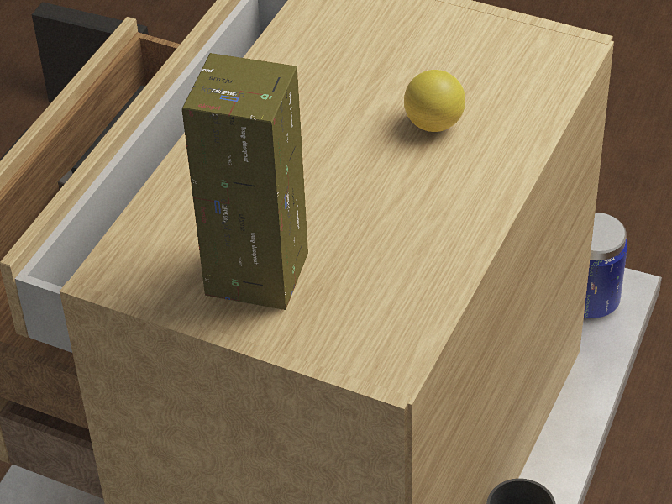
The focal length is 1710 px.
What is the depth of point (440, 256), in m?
1.466
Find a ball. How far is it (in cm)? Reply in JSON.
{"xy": [434, 100], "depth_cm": 153.7}
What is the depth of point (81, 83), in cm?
184.5
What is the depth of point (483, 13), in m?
1.699
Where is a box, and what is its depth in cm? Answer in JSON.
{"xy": [247, 179], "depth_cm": 132.8}
